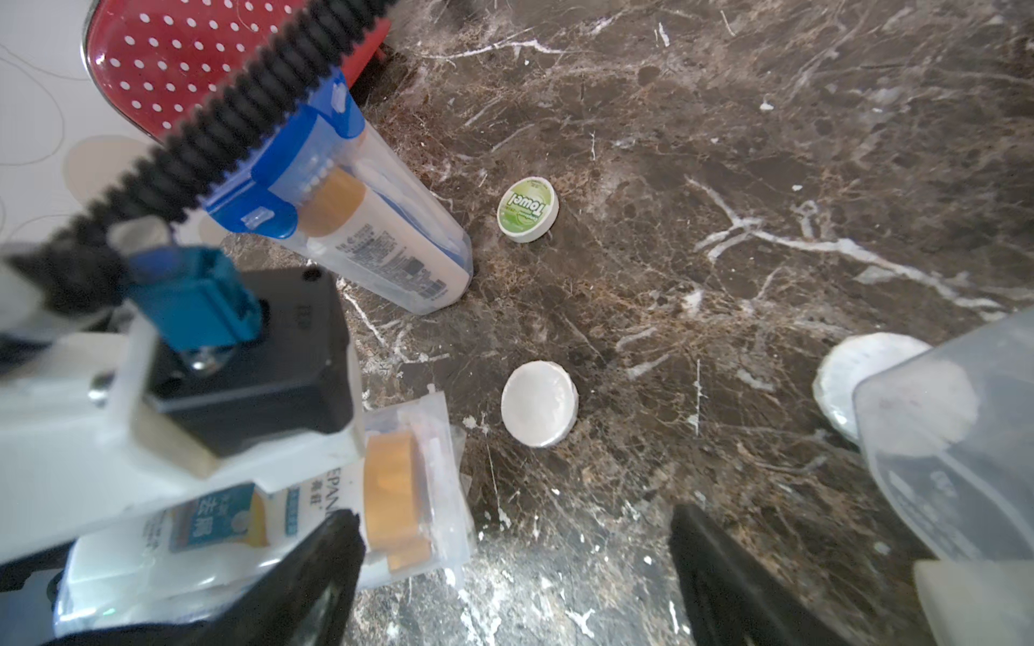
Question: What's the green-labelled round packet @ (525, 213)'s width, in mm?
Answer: 44 mm

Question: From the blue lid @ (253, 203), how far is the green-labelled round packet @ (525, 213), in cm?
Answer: 15.9 cm

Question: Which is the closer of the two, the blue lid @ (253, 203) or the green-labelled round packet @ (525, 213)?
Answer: the blue lid

